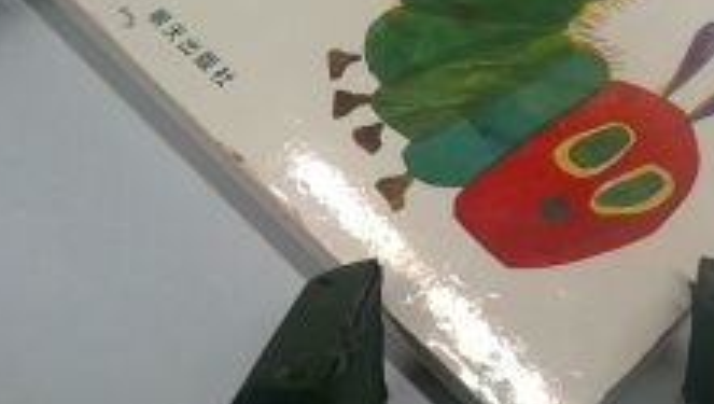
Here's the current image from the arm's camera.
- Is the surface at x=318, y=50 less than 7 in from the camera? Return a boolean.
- true
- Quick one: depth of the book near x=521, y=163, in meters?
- Maybe 0.10 m.
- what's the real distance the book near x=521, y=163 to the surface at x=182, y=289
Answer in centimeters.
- Around 6 cm.
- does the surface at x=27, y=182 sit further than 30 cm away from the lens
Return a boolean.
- false
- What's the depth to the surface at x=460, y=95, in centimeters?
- It's about 11 cm away.
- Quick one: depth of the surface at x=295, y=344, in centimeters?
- I'd estimate 7 cm.
